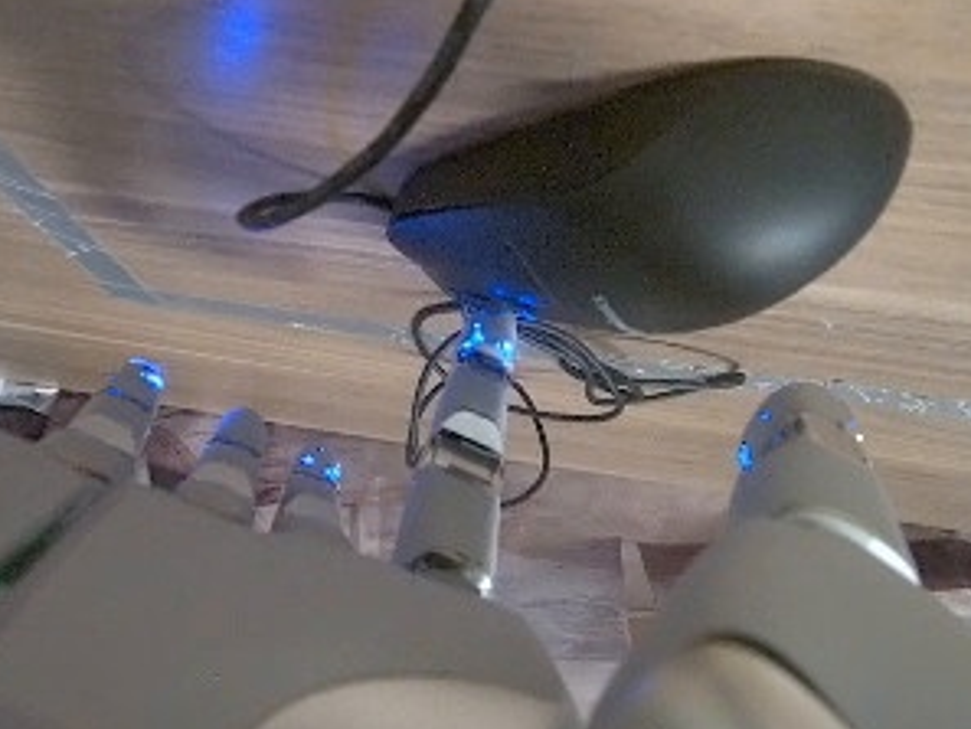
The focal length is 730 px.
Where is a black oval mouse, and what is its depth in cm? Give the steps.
Position in the image: (658, 207)
Endpoints: (620, 93), (699, 328)
Size in the image = sqrt((699 - 620)^2 + (328 - 93)^2) = 248 px
True size: about 4.8 cm
Depth = focal length * true size / size in the image = 730 * 4.8 / 248 = 14.1 cm
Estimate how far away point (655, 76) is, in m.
0.13
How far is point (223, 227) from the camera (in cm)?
22.5
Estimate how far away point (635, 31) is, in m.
0.12
